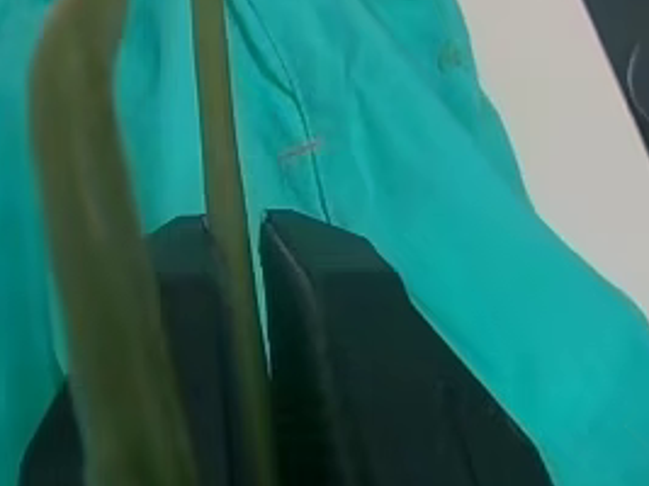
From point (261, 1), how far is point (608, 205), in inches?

About 3.3 in

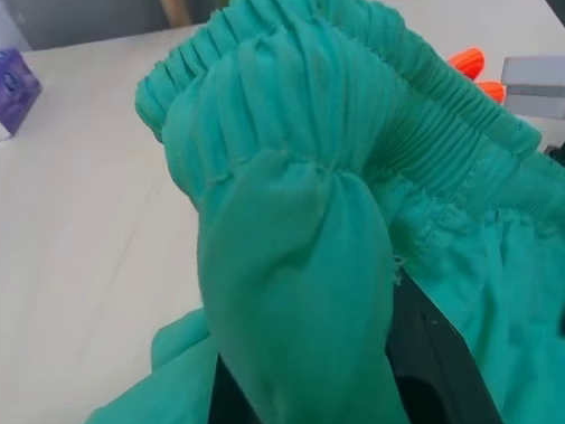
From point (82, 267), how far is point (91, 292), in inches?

About 1.2 in

